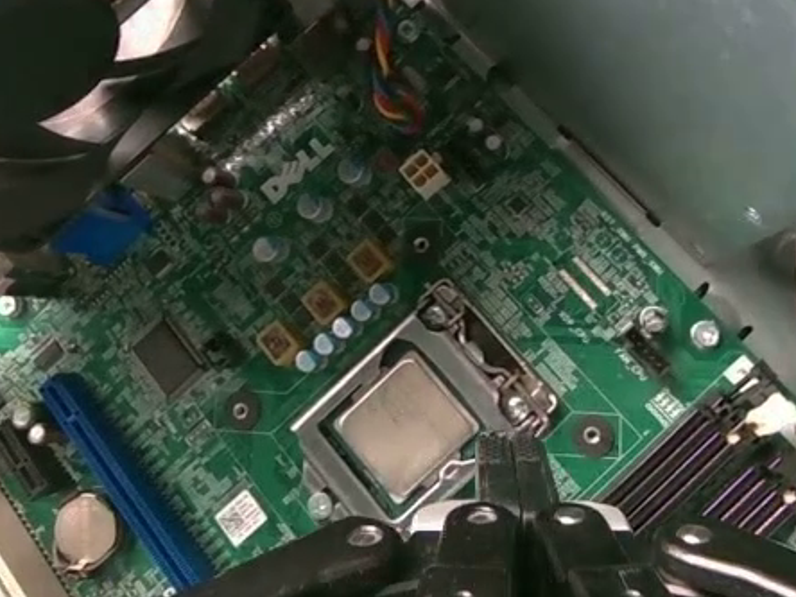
need width of the cpu
No need to be exact. Answer: 3 cm
If you measured from the camera, would the green printed motherboard or the round black cooling fan be closer? Answer: The round black cooling fan
